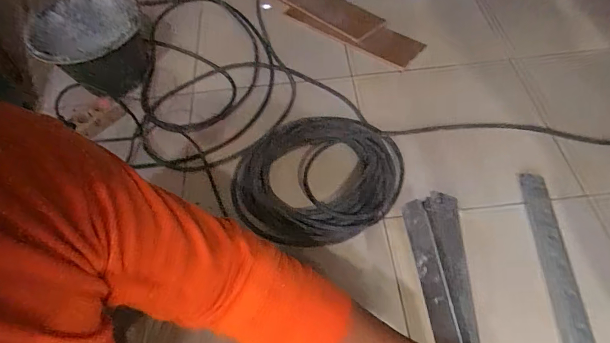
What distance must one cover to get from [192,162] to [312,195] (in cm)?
26.6

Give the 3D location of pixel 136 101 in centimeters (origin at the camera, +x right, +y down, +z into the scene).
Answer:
(-39.5, -16.3, 91.1)

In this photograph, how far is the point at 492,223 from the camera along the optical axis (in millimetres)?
702

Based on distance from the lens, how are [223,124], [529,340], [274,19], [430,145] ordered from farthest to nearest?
[274,19] → [223,124] → [430,145] → [529,340]

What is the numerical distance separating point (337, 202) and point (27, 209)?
563 millimetres

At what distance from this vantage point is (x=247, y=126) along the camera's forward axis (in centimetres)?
87.7

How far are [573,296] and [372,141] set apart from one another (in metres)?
0.429

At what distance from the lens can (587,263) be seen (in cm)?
64.3

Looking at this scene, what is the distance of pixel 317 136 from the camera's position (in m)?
0.819

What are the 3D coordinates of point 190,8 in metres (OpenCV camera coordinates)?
(-0.318, -0.451, 1.073)

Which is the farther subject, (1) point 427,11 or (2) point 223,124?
(1) point 427,11

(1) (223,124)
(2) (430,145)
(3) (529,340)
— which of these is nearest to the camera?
(3) (529,340)

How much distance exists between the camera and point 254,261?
14.12 inches

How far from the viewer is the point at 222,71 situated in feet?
3.070

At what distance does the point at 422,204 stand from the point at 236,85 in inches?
23.45

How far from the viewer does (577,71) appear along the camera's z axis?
2.970 feet

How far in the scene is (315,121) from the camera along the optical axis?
0.841 meters

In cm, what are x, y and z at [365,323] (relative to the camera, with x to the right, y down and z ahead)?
(6.2, 15.6, 39.1)

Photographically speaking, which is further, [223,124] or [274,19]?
[274,19]

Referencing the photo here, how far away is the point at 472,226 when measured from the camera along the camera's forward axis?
2.332ft

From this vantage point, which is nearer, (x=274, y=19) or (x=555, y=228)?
(x=555, y=228)

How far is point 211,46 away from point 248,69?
0.179 metres

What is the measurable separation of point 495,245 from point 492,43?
81.0 centimetres
